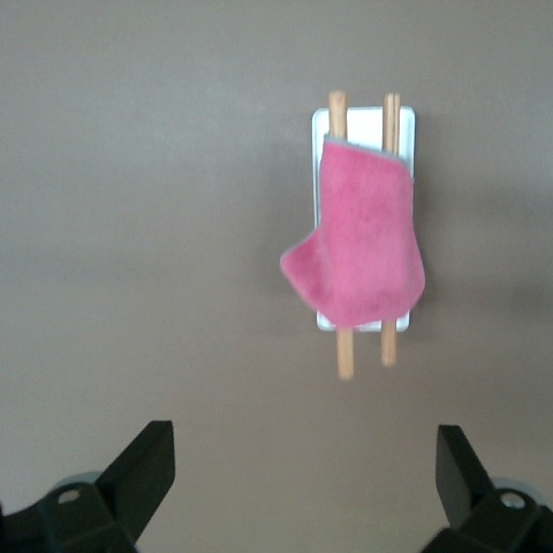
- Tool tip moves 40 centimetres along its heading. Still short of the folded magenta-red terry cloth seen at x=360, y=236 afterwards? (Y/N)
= N
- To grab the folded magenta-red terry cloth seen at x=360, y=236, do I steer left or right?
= right
